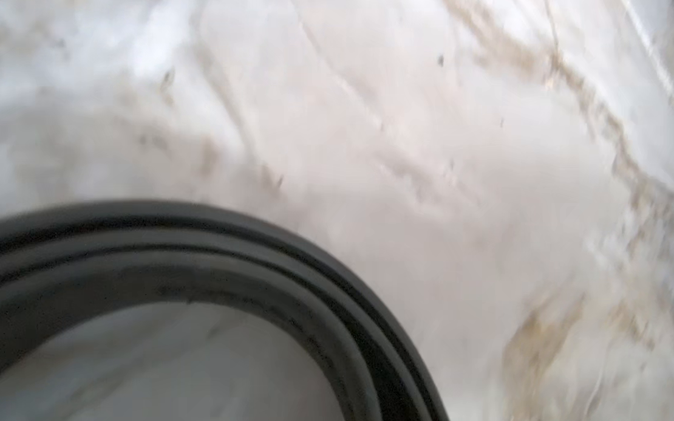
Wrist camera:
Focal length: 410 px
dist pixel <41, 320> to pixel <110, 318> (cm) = 1.1
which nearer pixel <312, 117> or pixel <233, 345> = pixel <233, 345>
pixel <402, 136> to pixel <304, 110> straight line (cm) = 3.4
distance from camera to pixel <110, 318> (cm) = 8.6
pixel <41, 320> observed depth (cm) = 7.8
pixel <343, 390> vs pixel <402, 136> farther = pixel <402, 136>
